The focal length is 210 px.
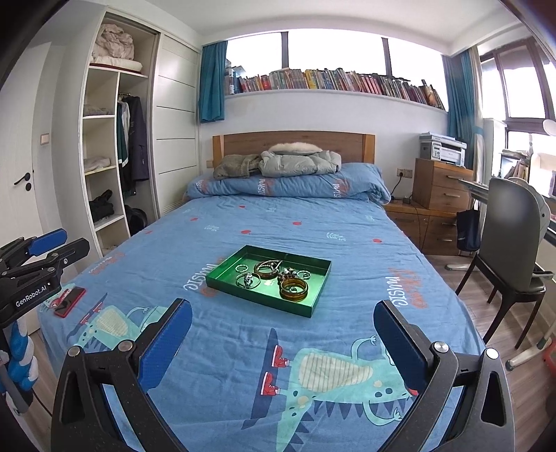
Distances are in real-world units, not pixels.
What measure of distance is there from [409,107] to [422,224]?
115.3 cm

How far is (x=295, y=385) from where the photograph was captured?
12.13 inches

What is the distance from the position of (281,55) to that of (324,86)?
0.671 metres

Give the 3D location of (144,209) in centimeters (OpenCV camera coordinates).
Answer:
(-122.7, -24.6, 160.3)

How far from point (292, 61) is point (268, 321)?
2.410 m

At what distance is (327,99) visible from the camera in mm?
1674

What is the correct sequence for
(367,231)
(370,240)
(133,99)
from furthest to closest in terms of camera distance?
(133,99), (367,231), (370,240)

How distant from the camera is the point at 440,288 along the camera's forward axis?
20.51 inches

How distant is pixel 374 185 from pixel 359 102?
905mm

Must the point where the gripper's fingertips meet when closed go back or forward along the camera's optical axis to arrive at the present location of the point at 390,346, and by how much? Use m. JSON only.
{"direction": "back", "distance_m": 0.046}

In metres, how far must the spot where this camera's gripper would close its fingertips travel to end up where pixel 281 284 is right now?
0.434

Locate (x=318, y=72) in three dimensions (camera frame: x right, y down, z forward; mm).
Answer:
(335, -1577, 1592)

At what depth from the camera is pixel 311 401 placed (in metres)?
0.271

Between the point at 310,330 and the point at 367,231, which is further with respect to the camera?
the point at 367,231

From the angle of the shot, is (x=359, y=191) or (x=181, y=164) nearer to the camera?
(x=359, y=191)

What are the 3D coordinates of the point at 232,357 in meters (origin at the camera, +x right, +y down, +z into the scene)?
(-0.097, 0.232, 0.358)

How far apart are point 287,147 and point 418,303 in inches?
57.79

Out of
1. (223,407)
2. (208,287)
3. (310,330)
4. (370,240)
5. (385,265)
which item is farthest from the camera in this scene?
(370,240)

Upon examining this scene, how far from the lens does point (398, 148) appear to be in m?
1.726

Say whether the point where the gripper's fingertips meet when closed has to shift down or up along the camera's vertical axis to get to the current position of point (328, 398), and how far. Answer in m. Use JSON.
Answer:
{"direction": "down", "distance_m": 0.232}

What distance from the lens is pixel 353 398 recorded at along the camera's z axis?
0.887 feet

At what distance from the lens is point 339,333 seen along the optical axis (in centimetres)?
40.8

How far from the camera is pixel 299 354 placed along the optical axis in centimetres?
36.7

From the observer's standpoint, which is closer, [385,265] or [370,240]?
[385,265]

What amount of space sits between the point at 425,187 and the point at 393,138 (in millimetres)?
562

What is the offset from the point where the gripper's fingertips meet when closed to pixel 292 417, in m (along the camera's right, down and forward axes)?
(0.013, 0.244, 0.117)

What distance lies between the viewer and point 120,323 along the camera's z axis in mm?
404
